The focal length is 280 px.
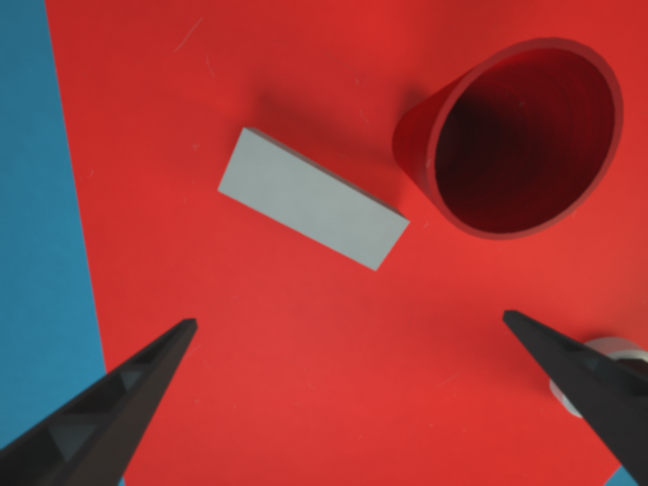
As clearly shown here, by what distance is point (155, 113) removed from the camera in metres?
0.19

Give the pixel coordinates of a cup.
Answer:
[514,138]

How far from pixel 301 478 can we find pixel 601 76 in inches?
17.47

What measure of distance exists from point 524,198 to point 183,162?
0.21m

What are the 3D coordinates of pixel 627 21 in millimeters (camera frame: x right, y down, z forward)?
(190, -138, 176)

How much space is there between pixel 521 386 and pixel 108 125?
433 mm

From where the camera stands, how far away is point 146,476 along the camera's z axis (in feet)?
1.11

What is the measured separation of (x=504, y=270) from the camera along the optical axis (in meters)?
0.24

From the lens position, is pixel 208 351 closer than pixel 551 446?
Yes

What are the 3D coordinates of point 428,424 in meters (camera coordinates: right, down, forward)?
(0.116, 0.202, 0.312)

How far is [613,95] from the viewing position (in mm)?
99

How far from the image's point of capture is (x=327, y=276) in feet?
0.79

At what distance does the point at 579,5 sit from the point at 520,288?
20.1cm

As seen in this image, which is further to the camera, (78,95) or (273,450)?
(273,450)

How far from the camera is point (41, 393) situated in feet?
4.67

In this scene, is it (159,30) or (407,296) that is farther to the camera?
(407,296)

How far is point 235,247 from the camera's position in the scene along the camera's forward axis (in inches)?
9.03

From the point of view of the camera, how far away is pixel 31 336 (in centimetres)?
129.1

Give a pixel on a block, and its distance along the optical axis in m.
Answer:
[311, 198], 0.183 m
